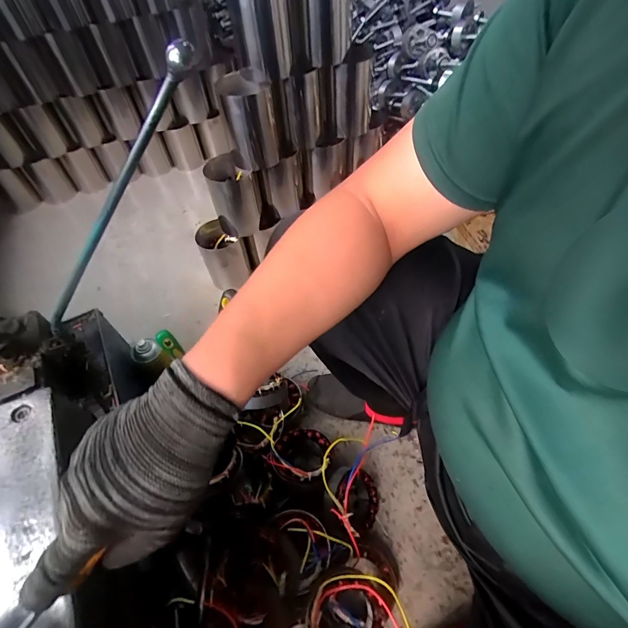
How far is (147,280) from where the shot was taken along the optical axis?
1.129 metres

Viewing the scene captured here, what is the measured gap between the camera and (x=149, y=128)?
14.65 inches

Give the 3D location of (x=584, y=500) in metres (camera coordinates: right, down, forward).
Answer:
(0.153, 0.105, 0.212)

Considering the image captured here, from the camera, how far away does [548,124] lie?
0.735 ft

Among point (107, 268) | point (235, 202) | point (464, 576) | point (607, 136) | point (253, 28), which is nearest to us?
point (607, 136)

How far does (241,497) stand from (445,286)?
0.495 m

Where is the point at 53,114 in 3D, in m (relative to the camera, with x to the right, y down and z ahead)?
(-0.806, -0.619, 1.155)

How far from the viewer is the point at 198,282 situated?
1.116 m

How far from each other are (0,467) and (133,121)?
4.157 feet

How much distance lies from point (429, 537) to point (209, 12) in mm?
1909

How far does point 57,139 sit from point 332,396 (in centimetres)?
119.9

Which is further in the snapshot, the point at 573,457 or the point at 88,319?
the point at 88,319

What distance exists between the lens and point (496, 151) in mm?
277

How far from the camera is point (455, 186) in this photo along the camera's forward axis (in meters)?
0.303

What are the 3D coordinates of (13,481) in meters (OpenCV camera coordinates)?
(-0.282, 0.157, 0.350)

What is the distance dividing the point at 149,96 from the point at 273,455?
1.297 m

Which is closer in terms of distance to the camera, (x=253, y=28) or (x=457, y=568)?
(x=457, y=568)

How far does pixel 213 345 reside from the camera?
0.930ft

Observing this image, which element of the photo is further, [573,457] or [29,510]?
[29,510]

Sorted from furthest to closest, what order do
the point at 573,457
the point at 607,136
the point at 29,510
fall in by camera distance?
1. the point at 29,510
2. the point at 573,457
3. the point at 607,136

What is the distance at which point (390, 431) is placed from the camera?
0.795 meters

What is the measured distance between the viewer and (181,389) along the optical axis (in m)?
0.265

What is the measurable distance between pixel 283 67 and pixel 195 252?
626 mm
